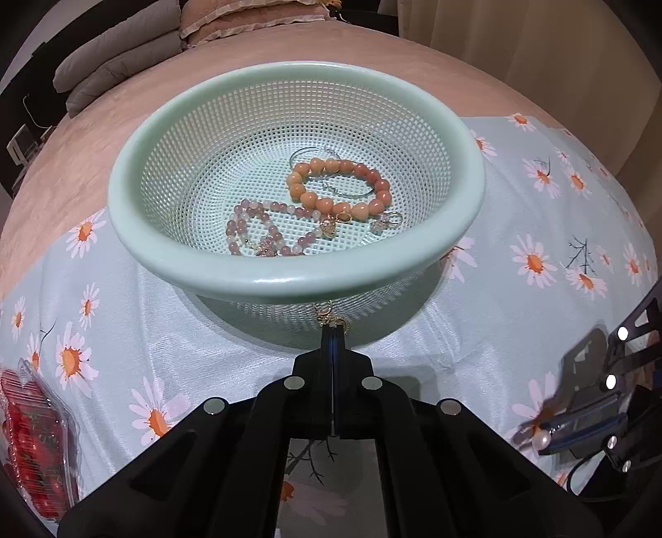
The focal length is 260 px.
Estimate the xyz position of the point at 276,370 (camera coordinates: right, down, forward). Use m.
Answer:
(-0.028, 0.054, 0.125)

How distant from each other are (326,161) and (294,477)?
0.211 meters

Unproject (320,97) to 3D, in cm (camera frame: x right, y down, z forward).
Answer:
(-0.8, -14.8, 18.4)

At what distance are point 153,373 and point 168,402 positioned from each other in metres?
0.020

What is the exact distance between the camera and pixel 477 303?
0.486ft

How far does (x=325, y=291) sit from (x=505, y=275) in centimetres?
16.1

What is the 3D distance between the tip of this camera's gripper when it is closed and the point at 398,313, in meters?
0.044

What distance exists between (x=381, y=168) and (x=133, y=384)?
0.242 metres

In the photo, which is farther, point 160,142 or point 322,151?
point 322,151

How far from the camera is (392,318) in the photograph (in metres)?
0.143

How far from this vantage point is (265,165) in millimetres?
199

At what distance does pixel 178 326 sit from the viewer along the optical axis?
13.0 centimetres

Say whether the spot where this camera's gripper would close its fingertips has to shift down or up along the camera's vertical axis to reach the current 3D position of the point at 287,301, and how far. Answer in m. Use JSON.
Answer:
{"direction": "up", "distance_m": 0.026}

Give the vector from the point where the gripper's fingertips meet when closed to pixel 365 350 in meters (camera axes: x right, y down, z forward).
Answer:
(0.020, 0.010, 0.004)

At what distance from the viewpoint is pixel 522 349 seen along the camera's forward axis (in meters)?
0.130

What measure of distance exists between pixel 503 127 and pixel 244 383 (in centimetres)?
40.8

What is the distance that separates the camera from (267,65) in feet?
0.514

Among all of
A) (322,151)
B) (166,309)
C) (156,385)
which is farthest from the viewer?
(322,151)

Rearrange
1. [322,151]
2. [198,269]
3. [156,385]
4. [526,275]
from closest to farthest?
1. [198,269]
2. [156,385]
3. [526,275]
4. [322,151]

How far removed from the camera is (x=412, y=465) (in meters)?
0.044

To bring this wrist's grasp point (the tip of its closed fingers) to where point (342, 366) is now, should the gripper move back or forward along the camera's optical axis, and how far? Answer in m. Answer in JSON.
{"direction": "back", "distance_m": 0.041}

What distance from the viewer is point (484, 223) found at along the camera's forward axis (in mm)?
178

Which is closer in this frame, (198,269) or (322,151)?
(198,269)

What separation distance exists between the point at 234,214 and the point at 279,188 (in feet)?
0.133

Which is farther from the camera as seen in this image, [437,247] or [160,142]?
[160,142]

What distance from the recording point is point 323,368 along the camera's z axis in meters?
0.088

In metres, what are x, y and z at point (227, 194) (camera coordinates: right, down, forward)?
(-0.079, -0.058, 0.181)
